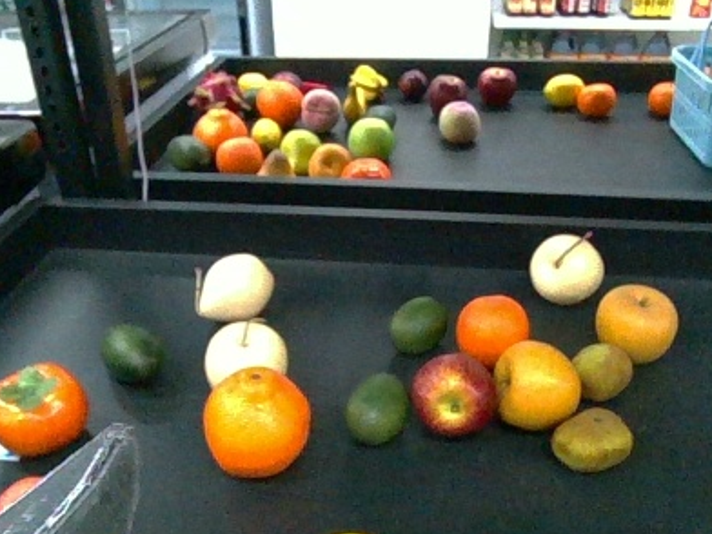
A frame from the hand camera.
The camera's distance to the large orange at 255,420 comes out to 61.5 centimeters.
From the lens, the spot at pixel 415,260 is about 98.1 centimeters away.
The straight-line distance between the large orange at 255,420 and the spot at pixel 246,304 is 24.8 centimeters.
